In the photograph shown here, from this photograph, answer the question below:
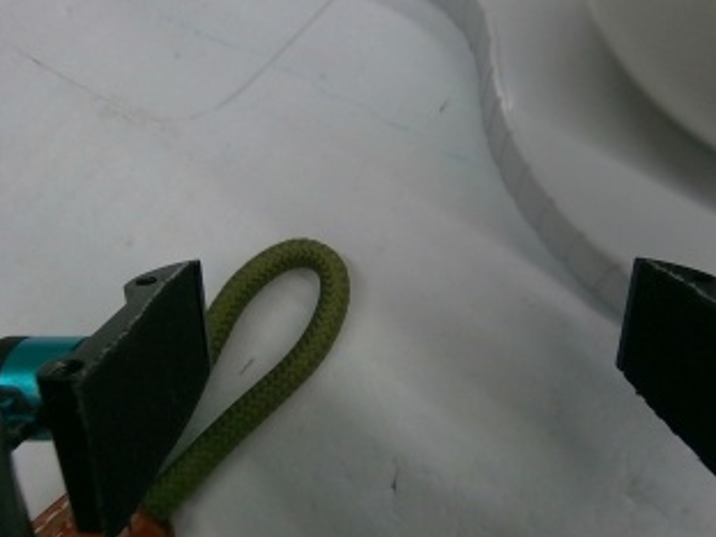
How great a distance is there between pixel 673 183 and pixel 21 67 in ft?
0.640

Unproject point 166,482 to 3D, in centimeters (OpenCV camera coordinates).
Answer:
(-4.0, 4.5, 10.5)

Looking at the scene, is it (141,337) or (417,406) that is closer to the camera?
(141,337)

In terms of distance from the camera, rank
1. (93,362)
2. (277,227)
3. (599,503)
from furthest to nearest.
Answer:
(277,227) → (599,503) → (93,362)

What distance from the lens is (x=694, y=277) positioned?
0.249ft

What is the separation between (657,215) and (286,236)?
8.5cm

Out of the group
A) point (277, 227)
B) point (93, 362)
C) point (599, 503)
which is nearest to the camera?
point (93, 362)

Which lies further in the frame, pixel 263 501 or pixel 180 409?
pixel 263 501

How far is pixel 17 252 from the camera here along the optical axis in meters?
0.136

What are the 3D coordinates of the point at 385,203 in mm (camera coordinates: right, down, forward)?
(7, -17, 129)

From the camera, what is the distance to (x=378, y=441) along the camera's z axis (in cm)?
10.7

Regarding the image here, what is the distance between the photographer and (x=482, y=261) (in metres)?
0.120

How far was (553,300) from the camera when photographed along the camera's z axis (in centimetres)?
11.5

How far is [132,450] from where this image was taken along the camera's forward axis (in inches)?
2.66

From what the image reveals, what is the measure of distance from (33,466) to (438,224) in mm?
102

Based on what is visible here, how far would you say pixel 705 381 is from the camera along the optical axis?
0.233ft

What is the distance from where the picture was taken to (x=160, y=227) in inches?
5.28

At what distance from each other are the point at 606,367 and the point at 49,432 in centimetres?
10.3

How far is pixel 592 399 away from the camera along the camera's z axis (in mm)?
106

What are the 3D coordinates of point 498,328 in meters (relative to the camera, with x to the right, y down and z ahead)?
(0.032, 0.014, 0.114)

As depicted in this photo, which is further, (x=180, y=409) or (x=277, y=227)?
(x=277, y=227)

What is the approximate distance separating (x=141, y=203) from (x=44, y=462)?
0.068m

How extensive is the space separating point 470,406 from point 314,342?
0.121 feet
